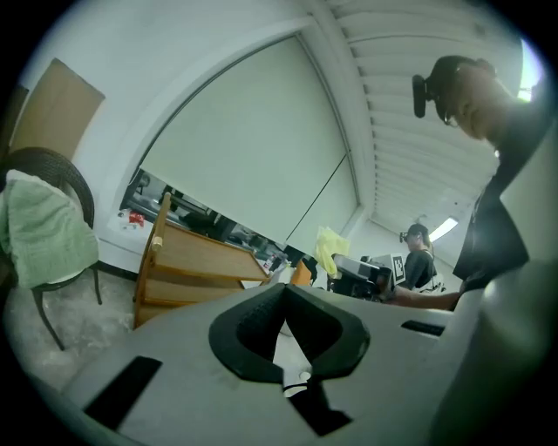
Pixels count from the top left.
Not the pixel distance, the real one: how far is the spot at pixel [208, 225] from the spot at pixel [343, 188]? Roughly is fine.
7 ft
Compared with the spot at pixel [337, 206], is the spot at pixel [208, 225] closer to the camera? Yes or no?
Yes
I'd like the distance from the camera to the spot at pixel [343, 188]. Roughly is fine.
7 ft
Which one is deeper in the image, the spot at pixel [260, 218] or the spot at pixel [364, 152]?
The spot at pixel [364, 152]
